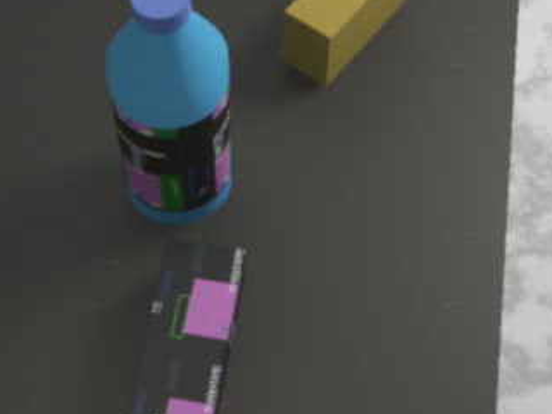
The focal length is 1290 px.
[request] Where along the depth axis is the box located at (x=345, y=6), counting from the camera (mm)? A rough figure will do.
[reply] 805mm
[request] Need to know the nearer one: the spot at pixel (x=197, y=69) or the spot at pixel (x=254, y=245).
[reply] the spot at pixel (x=197, y=69)
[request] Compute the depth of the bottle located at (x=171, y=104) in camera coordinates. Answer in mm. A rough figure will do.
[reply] 677mm
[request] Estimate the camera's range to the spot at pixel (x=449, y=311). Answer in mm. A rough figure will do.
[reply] 762mm
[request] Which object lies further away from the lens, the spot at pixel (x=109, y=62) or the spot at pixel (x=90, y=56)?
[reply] the spot at pixel (x=90, y=56)
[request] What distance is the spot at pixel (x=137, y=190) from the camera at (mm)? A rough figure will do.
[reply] 769mm
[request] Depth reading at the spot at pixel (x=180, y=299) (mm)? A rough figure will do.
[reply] 719mm
